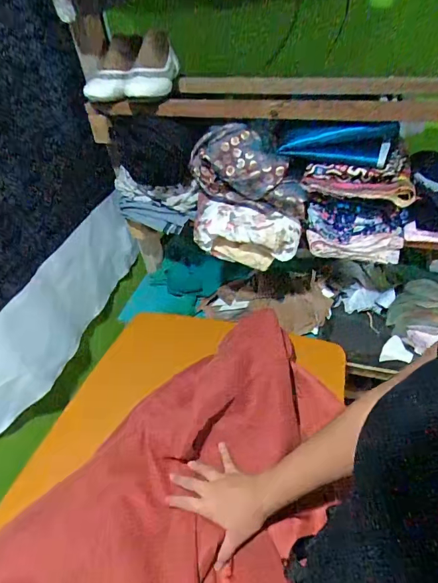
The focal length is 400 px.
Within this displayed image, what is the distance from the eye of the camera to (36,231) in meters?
0.870

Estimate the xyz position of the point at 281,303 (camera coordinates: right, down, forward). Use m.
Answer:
(0.158, 0.029, 1.009)

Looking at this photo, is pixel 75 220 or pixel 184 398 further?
pixel 75 220

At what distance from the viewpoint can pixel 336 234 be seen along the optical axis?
77.9 centimetres

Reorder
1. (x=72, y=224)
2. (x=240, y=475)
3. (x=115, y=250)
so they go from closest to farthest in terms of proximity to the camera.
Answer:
(x=240, y=475), (x=72, y=224), (x=115, y=250)

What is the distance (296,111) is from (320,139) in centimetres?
6.3

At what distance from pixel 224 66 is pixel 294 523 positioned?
1054 mm

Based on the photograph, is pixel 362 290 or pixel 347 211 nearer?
pixel 347 211

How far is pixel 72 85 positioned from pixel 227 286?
0.579 metres

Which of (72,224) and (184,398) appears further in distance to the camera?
(72,224)

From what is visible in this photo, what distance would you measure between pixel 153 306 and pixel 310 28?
74.7 cm

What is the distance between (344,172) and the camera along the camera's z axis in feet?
2.360

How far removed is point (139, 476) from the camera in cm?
59.0

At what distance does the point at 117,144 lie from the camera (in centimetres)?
83.8

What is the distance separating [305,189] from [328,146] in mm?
84

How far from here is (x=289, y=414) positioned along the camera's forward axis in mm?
640

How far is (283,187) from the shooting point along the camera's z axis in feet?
2.417

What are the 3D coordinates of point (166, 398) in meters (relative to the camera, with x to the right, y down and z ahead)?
(-0.089, 0.183, 0.684)

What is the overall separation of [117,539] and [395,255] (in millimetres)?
665

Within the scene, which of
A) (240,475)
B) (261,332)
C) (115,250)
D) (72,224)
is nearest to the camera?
(240,475)

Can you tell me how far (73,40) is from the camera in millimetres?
798

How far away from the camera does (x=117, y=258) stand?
1.072m

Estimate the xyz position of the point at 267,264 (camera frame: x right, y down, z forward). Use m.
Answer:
(0.099, -0.057, 0.825)
